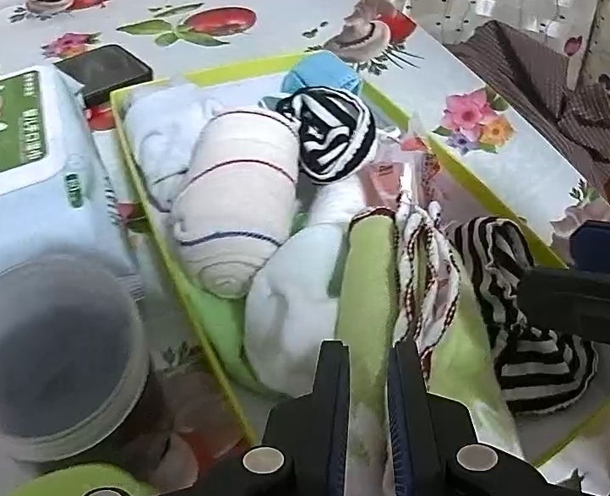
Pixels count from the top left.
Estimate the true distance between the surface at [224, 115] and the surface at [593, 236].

0.160m

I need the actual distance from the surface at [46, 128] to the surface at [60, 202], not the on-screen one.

0.045m

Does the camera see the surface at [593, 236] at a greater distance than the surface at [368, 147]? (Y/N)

N

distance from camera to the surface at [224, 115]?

0.225m

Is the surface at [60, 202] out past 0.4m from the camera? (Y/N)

N

